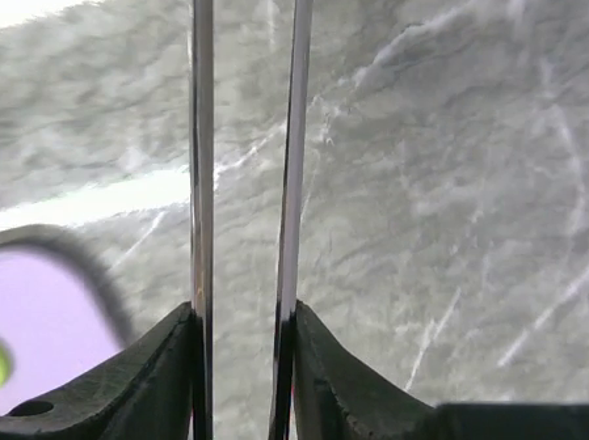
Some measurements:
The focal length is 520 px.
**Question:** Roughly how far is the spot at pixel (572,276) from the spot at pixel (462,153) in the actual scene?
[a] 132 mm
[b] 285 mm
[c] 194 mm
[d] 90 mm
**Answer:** d

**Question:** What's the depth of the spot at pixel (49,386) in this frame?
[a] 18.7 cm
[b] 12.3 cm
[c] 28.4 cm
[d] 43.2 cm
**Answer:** c

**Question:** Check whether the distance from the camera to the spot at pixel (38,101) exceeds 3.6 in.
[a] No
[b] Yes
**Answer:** b

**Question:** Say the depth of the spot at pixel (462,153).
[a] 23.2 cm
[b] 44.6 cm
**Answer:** a

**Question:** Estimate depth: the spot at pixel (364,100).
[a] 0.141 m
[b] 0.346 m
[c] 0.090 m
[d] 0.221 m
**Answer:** d

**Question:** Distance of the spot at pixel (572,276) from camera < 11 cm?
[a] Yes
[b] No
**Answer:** b

